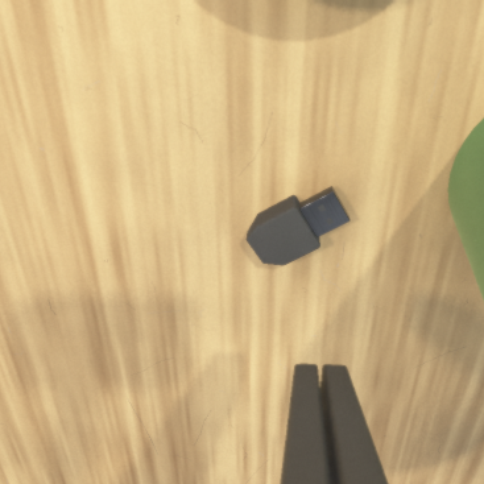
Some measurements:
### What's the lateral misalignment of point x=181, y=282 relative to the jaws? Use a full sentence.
The off-center distance of point x=181, y=282 from the gripper centerline is 0.044 m to the left.

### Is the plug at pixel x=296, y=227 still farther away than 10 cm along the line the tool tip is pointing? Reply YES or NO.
NO

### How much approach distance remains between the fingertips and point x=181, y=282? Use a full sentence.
The axial distance from the jaws to point x=181, y=282 is 0.073 m.

